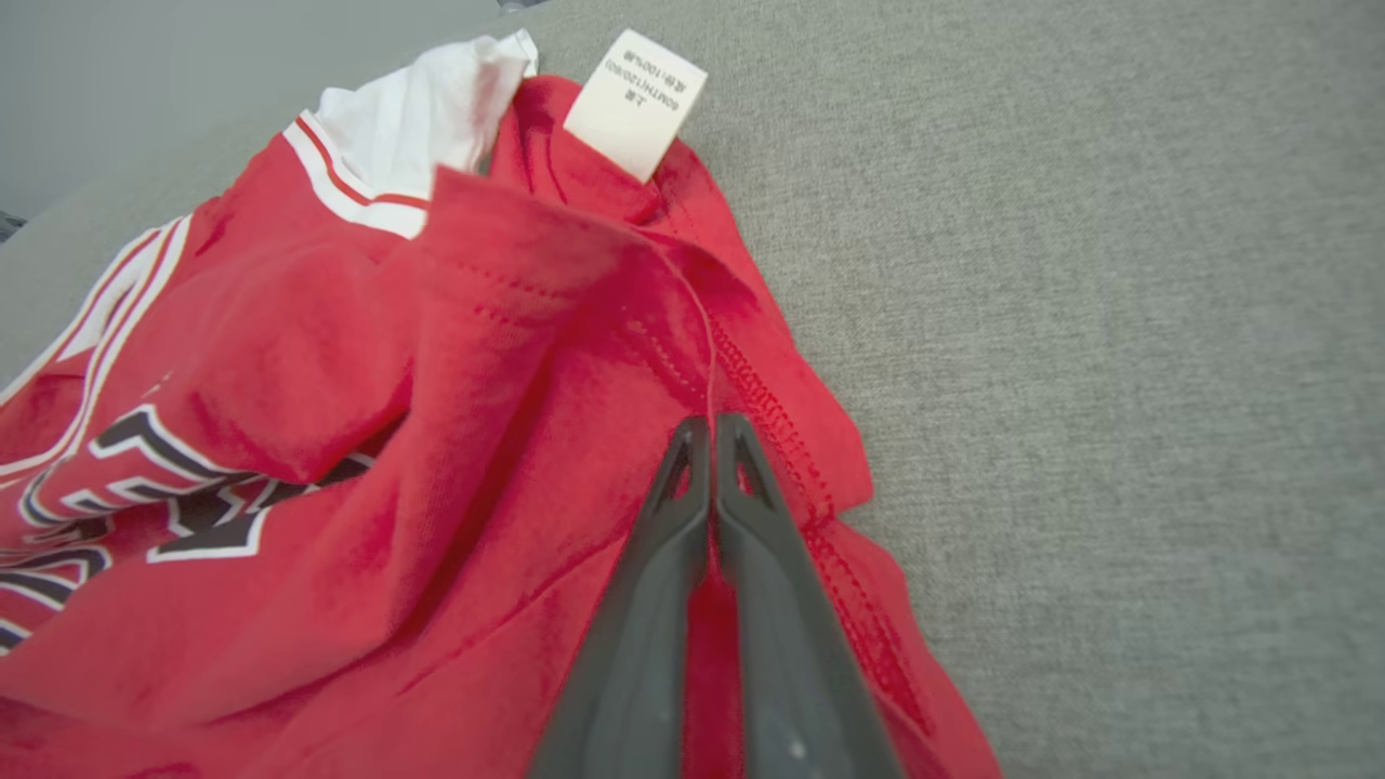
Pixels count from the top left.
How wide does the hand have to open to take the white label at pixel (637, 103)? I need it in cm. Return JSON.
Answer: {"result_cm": 3}
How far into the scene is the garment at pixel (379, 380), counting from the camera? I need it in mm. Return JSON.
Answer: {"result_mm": 126}
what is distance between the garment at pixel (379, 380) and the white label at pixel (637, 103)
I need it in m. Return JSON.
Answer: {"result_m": 0.10}
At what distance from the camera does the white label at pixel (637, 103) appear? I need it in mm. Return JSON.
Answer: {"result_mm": 139}
